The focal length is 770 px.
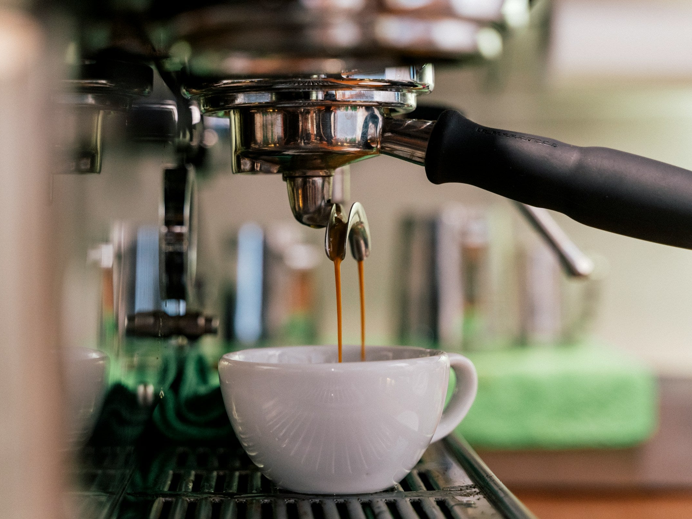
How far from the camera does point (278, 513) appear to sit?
290 mm

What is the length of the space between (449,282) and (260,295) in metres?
0.32

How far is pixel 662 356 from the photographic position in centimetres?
143

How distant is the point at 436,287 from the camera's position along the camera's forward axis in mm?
1306

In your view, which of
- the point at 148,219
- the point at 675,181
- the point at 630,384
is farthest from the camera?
the point at 630,384

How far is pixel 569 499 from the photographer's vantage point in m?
1.09

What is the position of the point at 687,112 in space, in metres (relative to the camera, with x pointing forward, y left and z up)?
(1.42, -0.63, 0.27)

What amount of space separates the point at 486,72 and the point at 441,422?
1027 millimetres

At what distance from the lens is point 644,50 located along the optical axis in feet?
3.69

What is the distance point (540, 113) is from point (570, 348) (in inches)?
17.5

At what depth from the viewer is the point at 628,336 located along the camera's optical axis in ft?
4.71

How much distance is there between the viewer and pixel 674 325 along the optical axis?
1.43m

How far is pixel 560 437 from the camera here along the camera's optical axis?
3.55 feet

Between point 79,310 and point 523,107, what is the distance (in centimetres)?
130

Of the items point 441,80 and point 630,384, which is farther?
point 441,80

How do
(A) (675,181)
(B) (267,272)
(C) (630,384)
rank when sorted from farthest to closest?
1. (B) (267,272)
2. (C) (630,384)
3. (A) (675,181)

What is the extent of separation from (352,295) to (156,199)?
3.40 ft

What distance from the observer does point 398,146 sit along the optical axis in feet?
0.99

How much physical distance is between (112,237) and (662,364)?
1.31 metres

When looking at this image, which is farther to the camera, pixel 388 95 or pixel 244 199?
pixel 244 199

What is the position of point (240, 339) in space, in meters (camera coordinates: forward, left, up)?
(1.26, 0.17, -0.13)

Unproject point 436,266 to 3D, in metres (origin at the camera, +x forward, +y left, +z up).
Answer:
(1.30, -0.15, -0.01)

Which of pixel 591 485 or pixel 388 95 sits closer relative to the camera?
pixel 388 95
